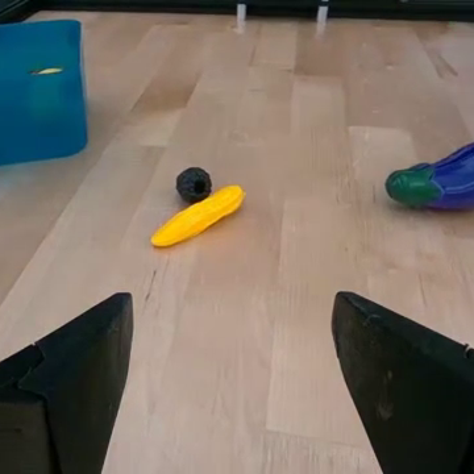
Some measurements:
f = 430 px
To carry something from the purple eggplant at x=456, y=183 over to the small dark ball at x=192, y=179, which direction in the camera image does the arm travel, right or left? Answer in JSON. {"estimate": "left"}
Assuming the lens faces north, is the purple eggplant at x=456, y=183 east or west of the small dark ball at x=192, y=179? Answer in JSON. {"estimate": "east"}
